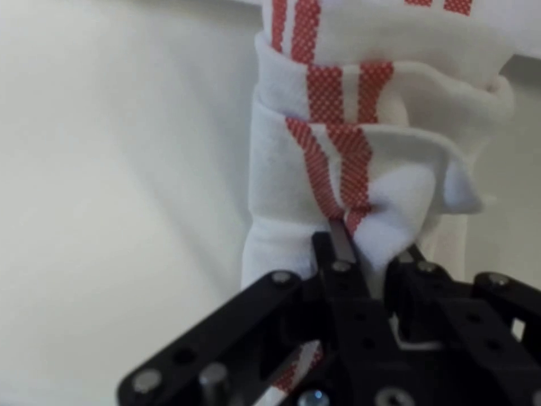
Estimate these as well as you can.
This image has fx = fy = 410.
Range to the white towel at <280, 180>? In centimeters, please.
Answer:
15 centimeters
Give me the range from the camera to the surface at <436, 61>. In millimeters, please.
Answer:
131 millimeters
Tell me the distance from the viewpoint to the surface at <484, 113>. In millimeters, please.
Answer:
134 millimeters
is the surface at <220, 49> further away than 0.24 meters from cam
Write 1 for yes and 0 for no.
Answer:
0
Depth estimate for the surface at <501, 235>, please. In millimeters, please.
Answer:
179 millimeters
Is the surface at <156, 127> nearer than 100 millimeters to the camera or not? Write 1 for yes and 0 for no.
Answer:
0
